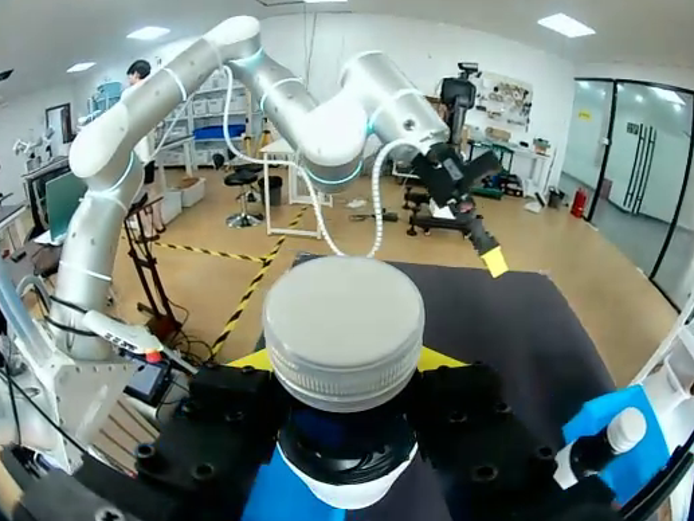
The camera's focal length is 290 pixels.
est. distance the grey cap at x=345, y=328 to the spot at pixel x=219, y=237: 239 centimetres
the spot at pixel x=200, y=324 z-depth: 140 centimetres
the spot at pixel x=381, y=102 distance from lens: 35 centimetres
the grey cap at x=345, y=328 distance from viewpoint: 7 centimetres
the spot at pixel x=308, y=23 distance from lens: 305 centimetres
farther from camera (the spot at pixel x=602, y=238 vs the spot at pixel x=219, y=237): the spot at pixel x=602, y=238
the spot at pixel x=337, y=141 distance from lens: 37 centimetres
the spot at pixel x=294, y=19 distance from lens: 302 centimetres
